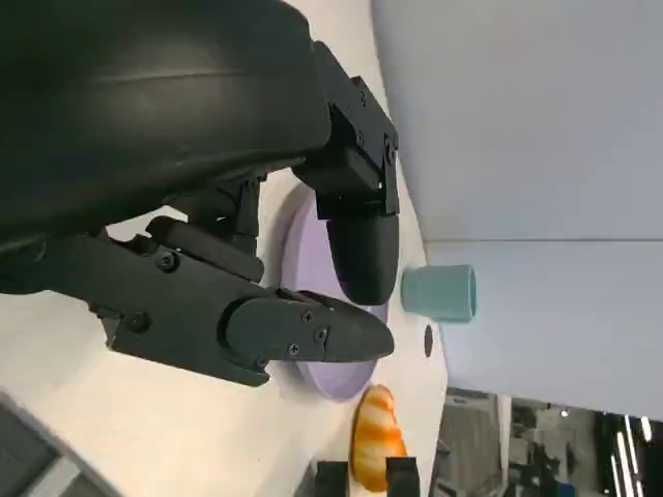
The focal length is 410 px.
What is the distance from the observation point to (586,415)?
3820 millimetres

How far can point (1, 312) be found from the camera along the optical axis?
152 mm

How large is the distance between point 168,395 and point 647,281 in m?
0.635

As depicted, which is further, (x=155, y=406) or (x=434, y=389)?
(x=434, y=389)

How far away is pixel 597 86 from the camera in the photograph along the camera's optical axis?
1.536ft

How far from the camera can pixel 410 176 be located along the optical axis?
0.643 m

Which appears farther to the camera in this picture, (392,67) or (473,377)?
(473,377)

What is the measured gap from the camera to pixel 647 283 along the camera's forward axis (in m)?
0.570

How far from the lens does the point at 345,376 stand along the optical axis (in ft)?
1.291

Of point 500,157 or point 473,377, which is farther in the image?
point 473,377

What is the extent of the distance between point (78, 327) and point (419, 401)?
1.946ft

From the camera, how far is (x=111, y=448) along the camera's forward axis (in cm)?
19.0

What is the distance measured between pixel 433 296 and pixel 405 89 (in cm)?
29.3

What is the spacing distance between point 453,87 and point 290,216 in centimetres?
33.7

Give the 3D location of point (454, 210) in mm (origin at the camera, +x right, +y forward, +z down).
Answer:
(184, 643, -62)

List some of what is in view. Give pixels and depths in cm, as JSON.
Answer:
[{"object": "plate", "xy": [334, 380], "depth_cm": 37.6}]

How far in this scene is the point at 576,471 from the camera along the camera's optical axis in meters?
3.735

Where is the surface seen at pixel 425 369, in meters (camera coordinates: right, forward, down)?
(0.153, 0.707, 0.207)
